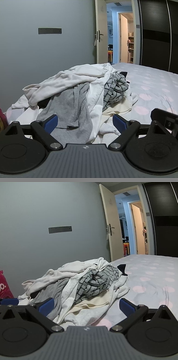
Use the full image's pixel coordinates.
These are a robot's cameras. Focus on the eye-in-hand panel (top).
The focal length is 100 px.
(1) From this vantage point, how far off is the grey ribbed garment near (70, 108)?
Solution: approx. 0.302 m
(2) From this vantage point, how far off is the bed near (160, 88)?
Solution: approx. 0.630 m
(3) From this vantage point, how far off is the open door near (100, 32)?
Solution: approx. 1.847 m
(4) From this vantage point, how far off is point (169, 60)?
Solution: approx. 1.800 m
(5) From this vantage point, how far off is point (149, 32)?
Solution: approx. 1.798 m
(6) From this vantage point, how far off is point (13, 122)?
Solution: approx. 0.080 m
